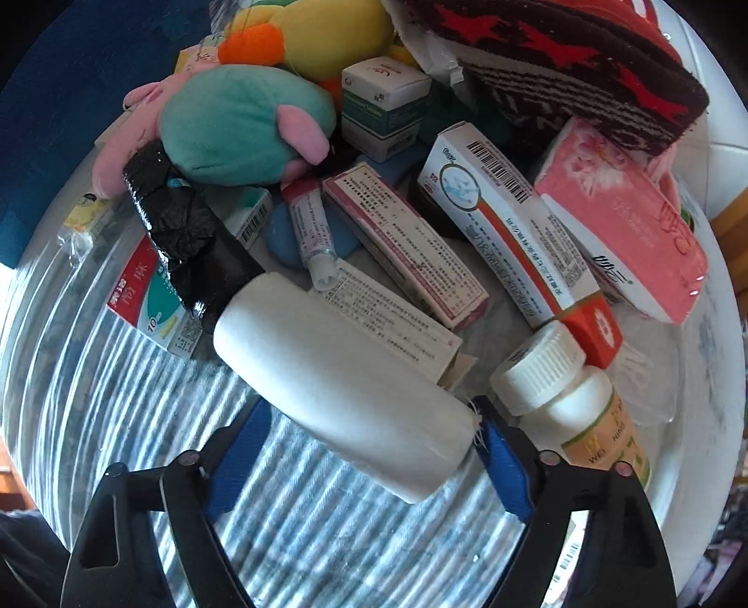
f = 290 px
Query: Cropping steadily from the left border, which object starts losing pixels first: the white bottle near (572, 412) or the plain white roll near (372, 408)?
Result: the plain white roll
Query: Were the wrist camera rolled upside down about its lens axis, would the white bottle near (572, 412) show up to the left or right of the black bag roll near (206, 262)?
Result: left
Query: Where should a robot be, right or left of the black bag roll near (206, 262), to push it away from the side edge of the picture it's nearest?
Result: left
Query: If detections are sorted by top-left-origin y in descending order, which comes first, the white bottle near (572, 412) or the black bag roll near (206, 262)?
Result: the white bottle
